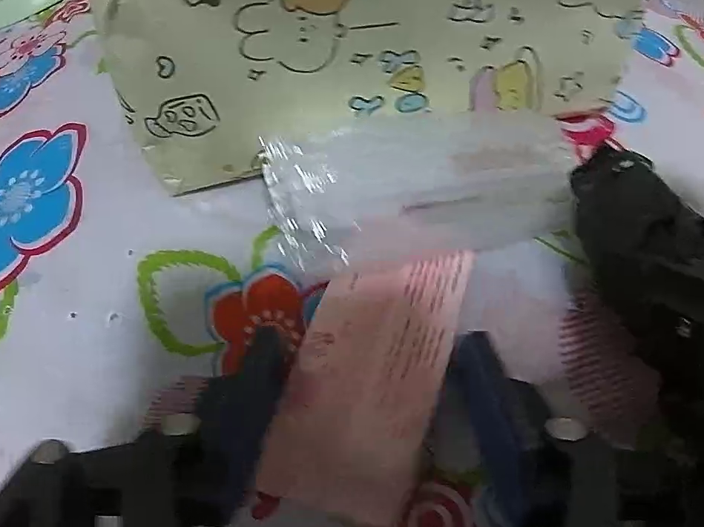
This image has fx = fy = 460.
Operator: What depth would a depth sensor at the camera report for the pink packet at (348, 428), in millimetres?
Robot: 107 mm
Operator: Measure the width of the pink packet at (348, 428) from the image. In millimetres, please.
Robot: 39 mm
